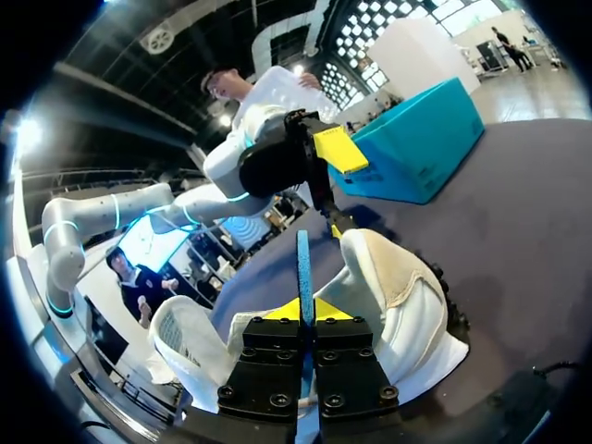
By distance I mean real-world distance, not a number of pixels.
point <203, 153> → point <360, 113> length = 574.4 centimetres
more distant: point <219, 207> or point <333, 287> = point <219, 207>
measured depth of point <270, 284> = 46.0 centimetres
